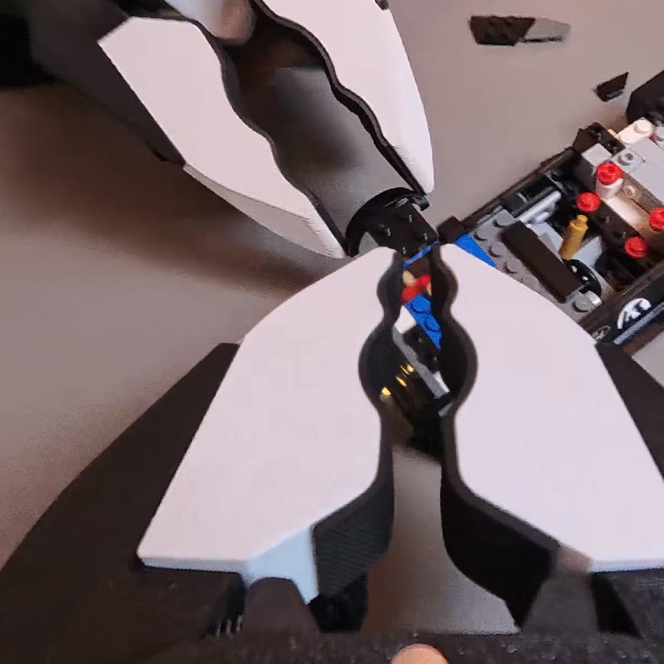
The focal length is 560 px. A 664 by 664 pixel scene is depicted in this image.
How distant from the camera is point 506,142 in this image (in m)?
0.222

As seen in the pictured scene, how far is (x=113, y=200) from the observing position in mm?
273

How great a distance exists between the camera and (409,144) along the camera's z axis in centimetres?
16.8

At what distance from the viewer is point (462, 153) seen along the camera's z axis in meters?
0.226

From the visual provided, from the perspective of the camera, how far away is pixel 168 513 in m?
0.074

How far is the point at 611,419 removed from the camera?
77mm

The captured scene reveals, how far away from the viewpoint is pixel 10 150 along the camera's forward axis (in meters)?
0.305
